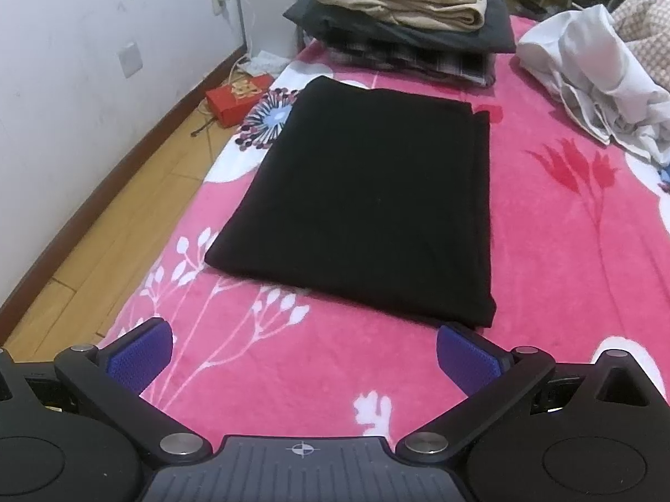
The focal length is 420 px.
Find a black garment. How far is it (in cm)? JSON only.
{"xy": [365, 204], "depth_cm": 35.0}
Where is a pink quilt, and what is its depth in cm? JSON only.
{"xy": [599, 258], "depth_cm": 31.6}
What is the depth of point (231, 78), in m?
1.53
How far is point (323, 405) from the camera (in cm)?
25.4
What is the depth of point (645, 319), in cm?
26.8
